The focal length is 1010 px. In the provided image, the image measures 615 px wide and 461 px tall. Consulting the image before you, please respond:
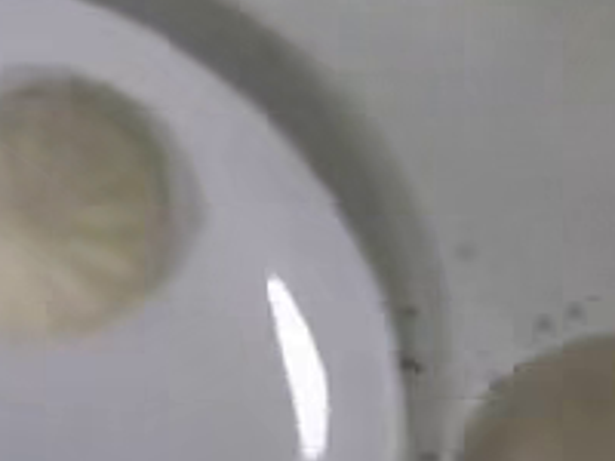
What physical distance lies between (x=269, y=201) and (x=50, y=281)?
85 millimetres

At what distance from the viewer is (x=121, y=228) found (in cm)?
40.7

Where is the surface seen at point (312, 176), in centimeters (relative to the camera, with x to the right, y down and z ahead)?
(0.4, -2.1, 41.7)

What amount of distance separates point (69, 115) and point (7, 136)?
23mm

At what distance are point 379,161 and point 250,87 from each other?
57 millimetres

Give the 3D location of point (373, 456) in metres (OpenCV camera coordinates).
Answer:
(0.028, 0.095, 0.426)

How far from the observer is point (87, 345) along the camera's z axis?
41.8cm

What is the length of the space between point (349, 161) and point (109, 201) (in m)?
0.091

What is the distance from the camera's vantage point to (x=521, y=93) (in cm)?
41.8

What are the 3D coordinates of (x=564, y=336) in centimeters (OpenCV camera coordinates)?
(11.2, 4.7, 43.2)

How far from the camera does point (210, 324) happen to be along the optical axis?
0.414 meters

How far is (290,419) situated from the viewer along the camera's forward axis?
41.8cm

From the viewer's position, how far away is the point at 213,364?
41.6cm

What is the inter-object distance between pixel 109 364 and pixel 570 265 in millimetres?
190

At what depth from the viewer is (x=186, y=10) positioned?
40.8 cm

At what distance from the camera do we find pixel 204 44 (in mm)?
411

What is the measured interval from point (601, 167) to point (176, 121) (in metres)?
0.173

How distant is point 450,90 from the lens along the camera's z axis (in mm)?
416
